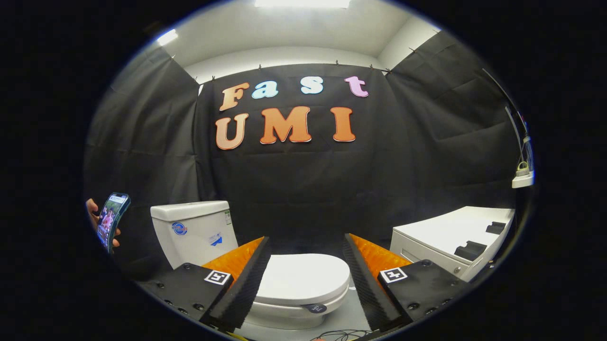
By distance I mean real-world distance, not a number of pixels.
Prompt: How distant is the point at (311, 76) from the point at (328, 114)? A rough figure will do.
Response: Around 22 in.

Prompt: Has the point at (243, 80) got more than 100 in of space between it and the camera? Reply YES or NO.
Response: NO.

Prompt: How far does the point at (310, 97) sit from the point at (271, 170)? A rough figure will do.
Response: Around 32 in.

